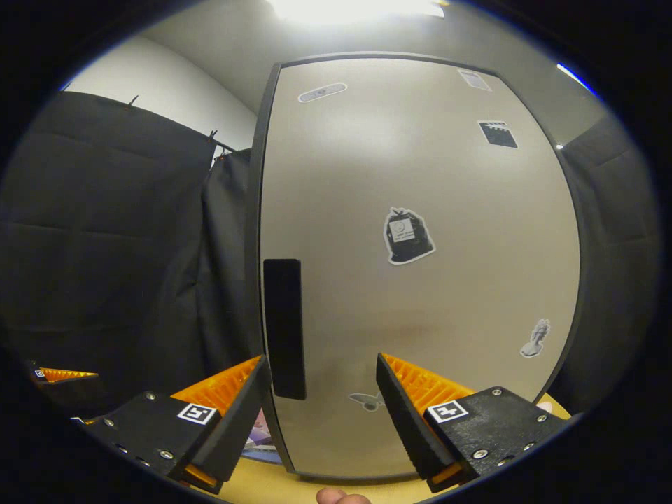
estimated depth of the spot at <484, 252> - 16 cm
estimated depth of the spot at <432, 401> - 8 cm
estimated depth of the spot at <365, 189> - 19 cm
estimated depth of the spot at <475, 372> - 15 cm
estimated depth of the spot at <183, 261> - 78 cm
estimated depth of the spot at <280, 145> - 21 cm
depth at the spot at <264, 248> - 21 cm
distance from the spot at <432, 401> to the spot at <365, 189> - 18 cm
